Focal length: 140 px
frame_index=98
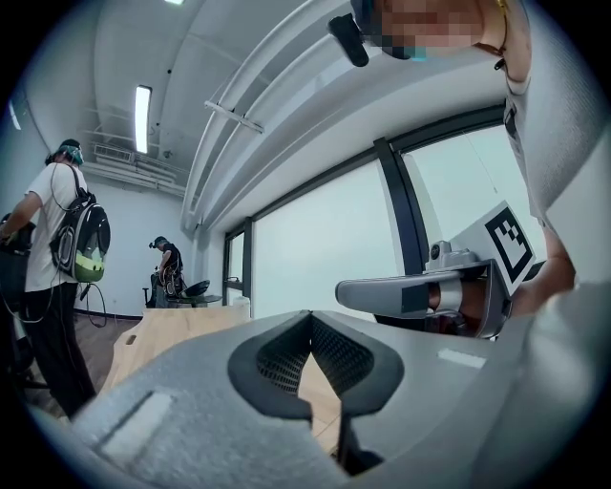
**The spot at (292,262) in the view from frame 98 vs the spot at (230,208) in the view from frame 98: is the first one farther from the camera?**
no

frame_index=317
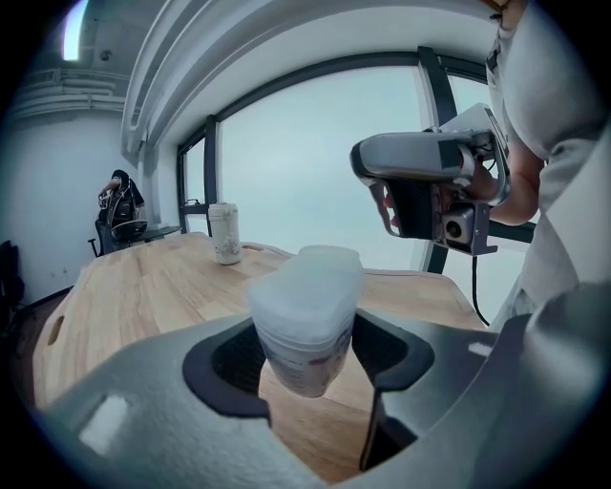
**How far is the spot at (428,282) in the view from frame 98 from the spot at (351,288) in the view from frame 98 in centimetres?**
6 centimetres

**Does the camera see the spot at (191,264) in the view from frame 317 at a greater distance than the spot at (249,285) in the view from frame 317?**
yes

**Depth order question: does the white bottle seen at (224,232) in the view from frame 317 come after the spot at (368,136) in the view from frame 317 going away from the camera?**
no

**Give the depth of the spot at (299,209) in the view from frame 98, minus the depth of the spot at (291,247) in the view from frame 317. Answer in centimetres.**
31 centimetres

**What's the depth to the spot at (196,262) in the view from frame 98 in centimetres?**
238 centimetres

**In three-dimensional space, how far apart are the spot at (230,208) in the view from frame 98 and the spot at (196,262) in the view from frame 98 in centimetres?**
172 centimetres

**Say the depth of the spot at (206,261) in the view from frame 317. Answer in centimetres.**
42 centimetres

